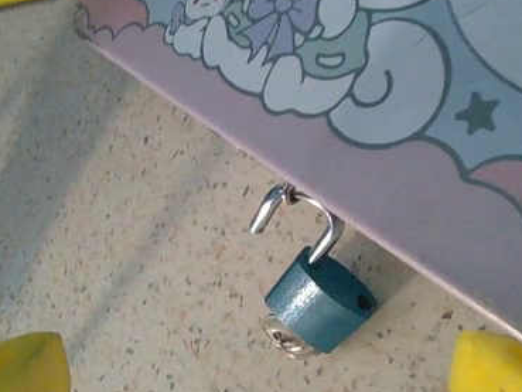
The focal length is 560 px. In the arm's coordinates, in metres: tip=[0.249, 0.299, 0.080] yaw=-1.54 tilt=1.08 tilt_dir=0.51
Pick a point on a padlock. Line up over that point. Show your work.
Padlock: at (319, 296)
Spot straight below the gripper: (436, 378)
Error right in the image ≈ -0.020 m
Error up in the image ≈ 0.021 m
Image right, in the arm's axes = (cos(yaw), sin(yaw)) = (cos(-1.54), sin(-1.54)) = (0.031, -1.000)
Image up, in the arm's axes = (-sin(yaw), cos(yaw)) = (1.000, 0.031)
Move = error right · image right + error up · image up = -0.020 · (0.031, -1.000) + 0.021 · (1.000, 0.031) = (0.020, 0.021) m
Target = tip + move = (0.249, 0.299) + (0.020, 0.021) = (0.269, 0.320) m
Length of the move = √(0.020² + 0.021²) = 0.029 m
Lined up before the move (within 0.02 m)? 0.029 ≥ 0.02, so no
